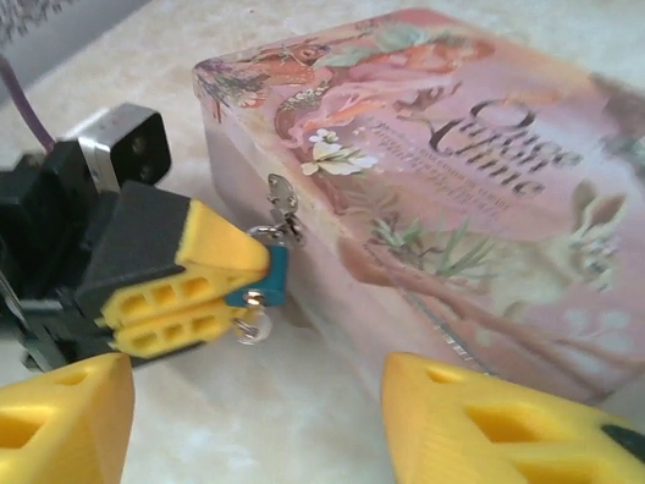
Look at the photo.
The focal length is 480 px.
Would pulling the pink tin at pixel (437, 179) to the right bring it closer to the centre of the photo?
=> no
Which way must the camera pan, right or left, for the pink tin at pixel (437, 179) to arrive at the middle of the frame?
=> right
